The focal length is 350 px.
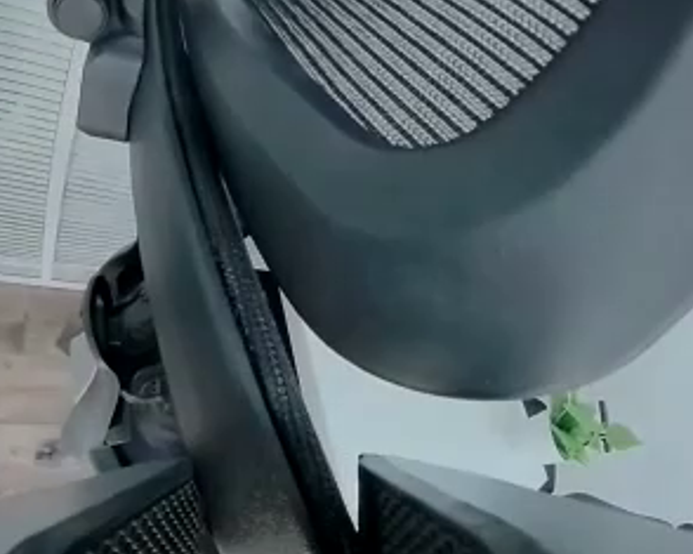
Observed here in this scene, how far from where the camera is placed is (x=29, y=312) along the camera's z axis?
789 mm

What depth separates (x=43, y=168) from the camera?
608 mm

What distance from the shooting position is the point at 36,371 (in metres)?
0.738

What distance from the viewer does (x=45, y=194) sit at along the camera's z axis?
25.74 inches

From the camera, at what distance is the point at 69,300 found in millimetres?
897

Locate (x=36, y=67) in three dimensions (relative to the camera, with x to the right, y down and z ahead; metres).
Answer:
(-0.562, -0.406, 0.458)

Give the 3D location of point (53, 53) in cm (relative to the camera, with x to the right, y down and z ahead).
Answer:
(-52.0, -42.3, 45.5)

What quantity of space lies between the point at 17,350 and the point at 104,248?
0.388 metres

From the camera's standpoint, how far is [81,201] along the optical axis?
0.713 meters

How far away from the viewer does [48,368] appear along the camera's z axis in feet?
2.510

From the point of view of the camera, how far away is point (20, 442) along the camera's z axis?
624 mm

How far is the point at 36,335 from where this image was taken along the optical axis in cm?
77.7

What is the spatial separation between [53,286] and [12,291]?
0.407 ft

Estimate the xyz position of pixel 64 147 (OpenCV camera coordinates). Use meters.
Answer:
(-0.591, -0.286, 0.593)

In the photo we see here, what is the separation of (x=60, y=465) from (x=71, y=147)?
80.1 cm
